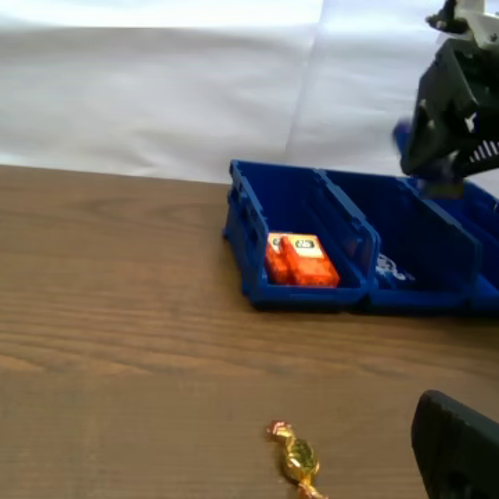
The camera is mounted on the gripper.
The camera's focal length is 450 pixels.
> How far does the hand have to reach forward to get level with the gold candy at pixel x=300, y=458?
Something like 11.7 centimetres.
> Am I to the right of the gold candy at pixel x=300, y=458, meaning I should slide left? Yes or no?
No.
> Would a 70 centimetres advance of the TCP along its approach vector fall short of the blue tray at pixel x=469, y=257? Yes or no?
No.
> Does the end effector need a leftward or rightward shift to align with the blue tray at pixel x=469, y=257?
Confirmed: right.
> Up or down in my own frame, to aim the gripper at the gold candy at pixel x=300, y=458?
You'd move down.
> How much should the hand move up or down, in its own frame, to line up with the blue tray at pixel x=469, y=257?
Shift 10.6 centimetres down.
